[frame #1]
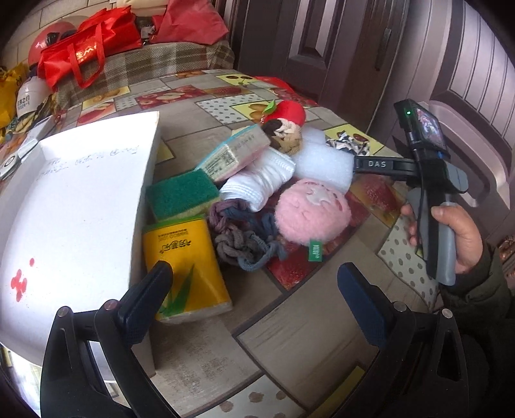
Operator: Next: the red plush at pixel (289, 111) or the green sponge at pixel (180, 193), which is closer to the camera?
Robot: green sponge
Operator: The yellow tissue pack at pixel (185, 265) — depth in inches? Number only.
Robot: 4.9
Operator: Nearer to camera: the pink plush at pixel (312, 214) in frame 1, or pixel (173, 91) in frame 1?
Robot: pink plush at pixel (312, 214) in frame 1
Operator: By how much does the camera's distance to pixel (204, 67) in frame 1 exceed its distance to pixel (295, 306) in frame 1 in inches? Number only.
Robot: 18.4
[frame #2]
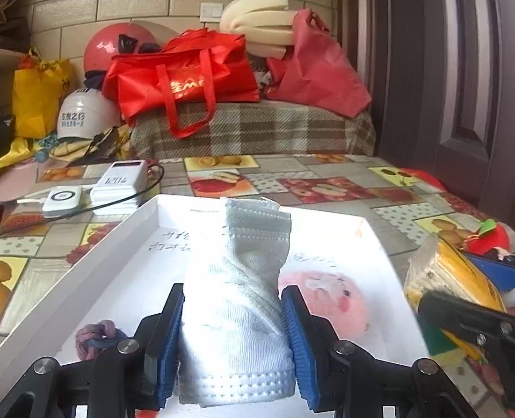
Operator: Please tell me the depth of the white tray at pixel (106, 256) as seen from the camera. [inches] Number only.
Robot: 9.1
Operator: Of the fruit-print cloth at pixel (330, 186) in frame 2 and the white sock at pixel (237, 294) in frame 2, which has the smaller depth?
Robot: white sock
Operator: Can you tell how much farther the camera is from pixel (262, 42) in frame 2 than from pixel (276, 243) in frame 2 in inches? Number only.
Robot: 26.0
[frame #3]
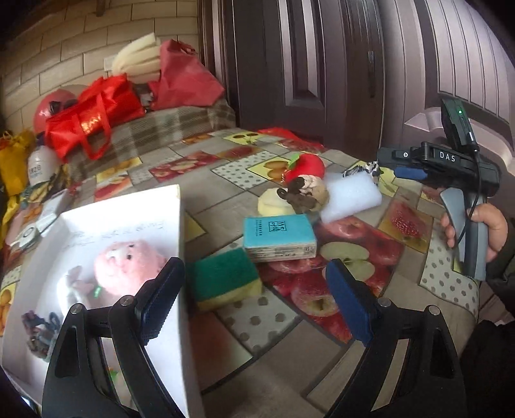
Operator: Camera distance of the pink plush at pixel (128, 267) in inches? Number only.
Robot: 5.6
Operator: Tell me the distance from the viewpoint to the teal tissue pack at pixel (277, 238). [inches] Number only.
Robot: 7.5
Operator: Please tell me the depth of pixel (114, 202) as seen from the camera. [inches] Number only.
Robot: 10.0
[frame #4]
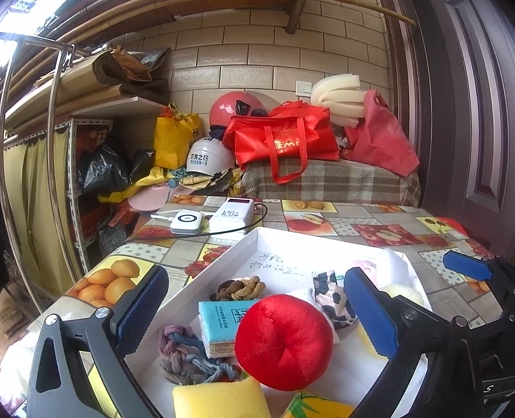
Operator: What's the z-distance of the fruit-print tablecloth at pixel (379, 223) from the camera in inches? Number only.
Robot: 19.3
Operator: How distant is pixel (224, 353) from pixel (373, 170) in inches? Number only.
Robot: 29.8
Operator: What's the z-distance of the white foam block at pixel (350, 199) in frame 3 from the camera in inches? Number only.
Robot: 9.1
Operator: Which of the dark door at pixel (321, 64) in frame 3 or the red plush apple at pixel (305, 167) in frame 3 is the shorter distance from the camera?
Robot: red plush apple
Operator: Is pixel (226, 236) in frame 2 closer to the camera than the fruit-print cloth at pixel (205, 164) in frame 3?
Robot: Yes.
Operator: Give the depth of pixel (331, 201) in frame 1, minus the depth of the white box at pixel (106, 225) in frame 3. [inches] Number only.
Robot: -3.9
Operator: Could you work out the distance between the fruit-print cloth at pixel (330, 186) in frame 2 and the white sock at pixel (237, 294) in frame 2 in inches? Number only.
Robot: 18.0
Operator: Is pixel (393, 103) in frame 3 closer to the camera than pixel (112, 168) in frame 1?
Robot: No.
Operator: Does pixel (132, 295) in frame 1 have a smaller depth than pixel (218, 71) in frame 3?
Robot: Yes.
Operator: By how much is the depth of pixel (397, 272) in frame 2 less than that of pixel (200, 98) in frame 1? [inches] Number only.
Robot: 3.4
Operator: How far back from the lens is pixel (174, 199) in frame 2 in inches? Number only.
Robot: 13.0
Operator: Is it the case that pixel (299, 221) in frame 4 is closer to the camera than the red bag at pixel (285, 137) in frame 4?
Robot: Yes.
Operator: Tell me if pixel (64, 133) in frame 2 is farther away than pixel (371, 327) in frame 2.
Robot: Yes.
